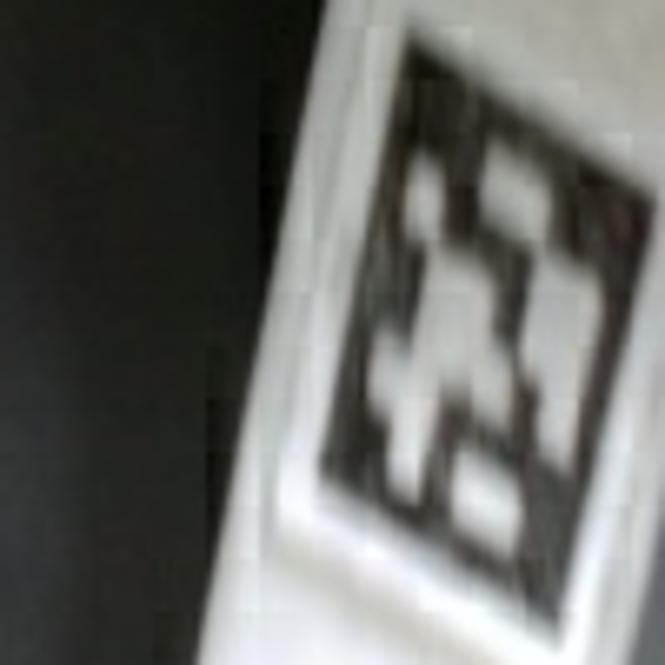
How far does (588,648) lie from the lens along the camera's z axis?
0.079 meters

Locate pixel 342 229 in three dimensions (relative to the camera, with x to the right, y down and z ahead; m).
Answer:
(0.001, -0.004, 0.076)

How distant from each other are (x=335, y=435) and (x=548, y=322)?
0.054 ft

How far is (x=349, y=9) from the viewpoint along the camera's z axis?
0.075 metres

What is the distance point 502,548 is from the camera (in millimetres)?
78

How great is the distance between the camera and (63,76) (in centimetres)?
10.5

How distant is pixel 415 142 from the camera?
76mm

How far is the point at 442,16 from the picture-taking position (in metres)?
0.075

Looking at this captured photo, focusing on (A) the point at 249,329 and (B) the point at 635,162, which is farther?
(A) the point at 249,329

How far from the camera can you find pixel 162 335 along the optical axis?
0.108 m

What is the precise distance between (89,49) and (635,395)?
2.25 inches

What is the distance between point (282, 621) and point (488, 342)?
2.0 centimetres

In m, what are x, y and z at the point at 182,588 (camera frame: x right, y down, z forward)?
(-0.016, 0.015, 0.111)

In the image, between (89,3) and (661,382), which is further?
(89,3)

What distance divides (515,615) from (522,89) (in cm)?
2.2

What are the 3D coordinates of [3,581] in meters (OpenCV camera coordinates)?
(-0.034, 0.015, 0.111)

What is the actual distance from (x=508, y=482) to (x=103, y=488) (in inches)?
1.93

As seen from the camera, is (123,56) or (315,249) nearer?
(315,249)

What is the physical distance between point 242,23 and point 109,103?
0.014 metres

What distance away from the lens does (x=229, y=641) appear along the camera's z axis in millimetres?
80

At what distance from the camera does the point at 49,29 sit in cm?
10.5
